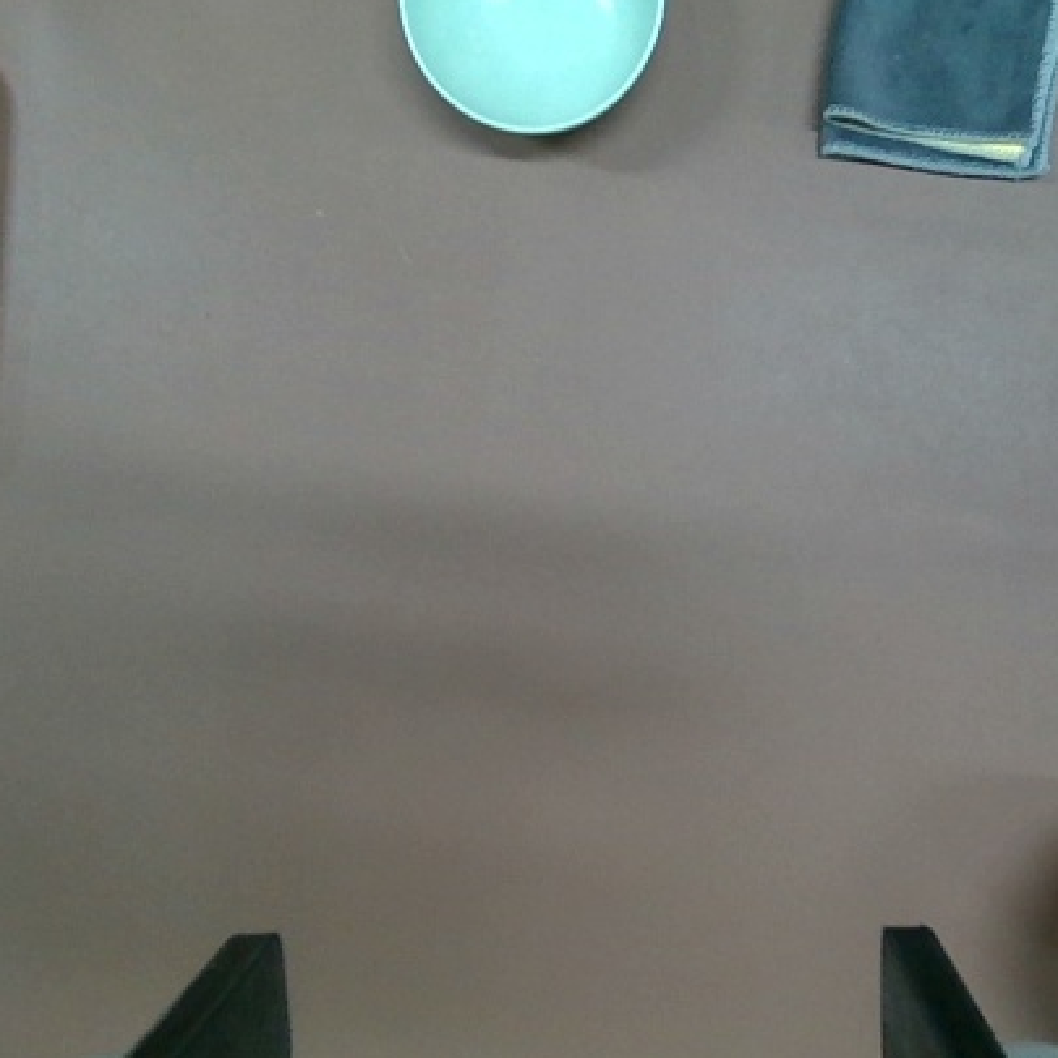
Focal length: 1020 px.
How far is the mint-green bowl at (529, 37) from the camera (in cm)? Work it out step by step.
True size ≈ 12.7 cm
Opposite edges: (408, 39), (654, 39)
Size in pixels = 654 − 408 = 246 px
Distance from the camera = focal length × true size ÷ size in pixels = 1020 × 12.7 ÷ 246 = 52.7 cm
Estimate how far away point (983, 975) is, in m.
0.623
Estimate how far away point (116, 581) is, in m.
0.625
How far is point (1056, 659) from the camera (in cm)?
59.1
